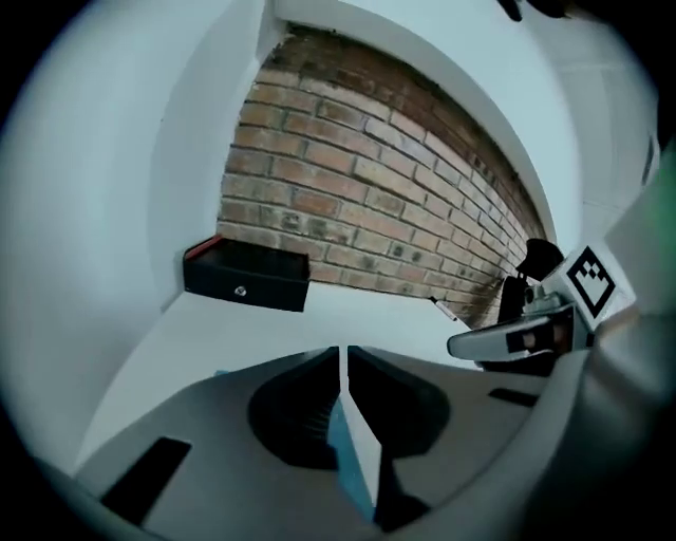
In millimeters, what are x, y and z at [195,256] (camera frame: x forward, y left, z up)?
(239, 268, 23)

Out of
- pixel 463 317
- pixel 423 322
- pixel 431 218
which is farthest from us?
pixel 463 317

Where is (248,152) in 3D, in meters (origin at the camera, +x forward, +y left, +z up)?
(0.293, 0.210, 0.268)

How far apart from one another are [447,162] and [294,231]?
51.9 centimetres

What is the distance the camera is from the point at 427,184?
0.414 m

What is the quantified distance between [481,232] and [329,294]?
26.54 inches

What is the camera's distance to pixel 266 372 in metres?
0.063

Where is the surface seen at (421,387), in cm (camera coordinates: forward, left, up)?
(4.6, -3.0, -4.3)

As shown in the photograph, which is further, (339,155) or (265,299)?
(339,155)

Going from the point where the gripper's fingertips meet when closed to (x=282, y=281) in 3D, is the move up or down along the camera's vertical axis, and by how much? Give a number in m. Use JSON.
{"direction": "up", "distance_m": 0.029}

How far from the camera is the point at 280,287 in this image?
283 millimetres

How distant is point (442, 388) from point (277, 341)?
24.5 centimetres

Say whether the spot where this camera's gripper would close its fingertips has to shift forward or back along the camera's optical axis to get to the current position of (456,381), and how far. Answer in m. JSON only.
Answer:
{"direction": "back", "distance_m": 0.068}

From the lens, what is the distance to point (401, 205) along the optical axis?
16.70 inches

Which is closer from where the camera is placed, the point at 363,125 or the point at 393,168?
the point at 363,125

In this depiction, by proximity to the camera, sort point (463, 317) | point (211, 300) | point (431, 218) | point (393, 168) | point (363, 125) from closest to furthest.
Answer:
point (211, 300) → point (363, 125) → point (393, 168) → point (431, 218) → point (463, 317)

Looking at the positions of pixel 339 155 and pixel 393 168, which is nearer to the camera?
pixel 339 155

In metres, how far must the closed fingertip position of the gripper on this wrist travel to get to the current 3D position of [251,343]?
0.183

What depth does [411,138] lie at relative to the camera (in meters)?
0.352

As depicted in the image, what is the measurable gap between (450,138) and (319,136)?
418 mm

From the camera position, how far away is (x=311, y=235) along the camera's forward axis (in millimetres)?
401

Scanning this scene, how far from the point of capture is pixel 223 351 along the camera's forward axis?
17.9 centimetres

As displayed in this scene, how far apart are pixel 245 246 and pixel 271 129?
0.286 m

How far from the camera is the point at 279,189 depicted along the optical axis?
34.3cm

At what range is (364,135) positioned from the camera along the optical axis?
0.331m

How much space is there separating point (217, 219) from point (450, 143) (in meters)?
0.717

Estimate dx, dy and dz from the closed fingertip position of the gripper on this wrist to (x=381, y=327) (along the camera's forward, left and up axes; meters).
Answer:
(0.240, -0.089, -0.082)
